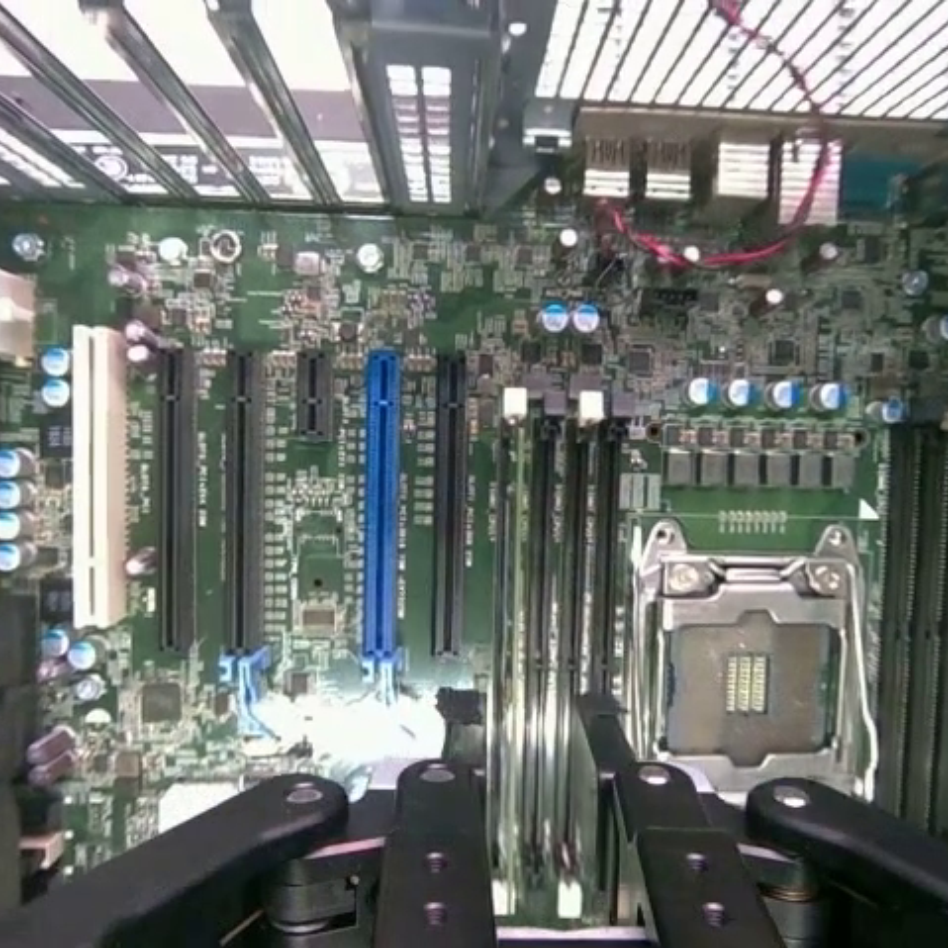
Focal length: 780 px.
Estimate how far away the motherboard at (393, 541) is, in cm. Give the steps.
Actual span ≈ 26.9 cm
Edges: (4, 543), (885, 539)
Apparent span = √((885 - 4)² + (543 - 539)²) = 881 px
Distance from the camera = focal length × actual span / apparent span = 780 × 26.9 / 881 = 23.8 cm
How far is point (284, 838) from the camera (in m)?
0.09
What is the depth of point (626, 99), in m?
0.20
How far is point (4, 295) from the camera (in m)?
0.21
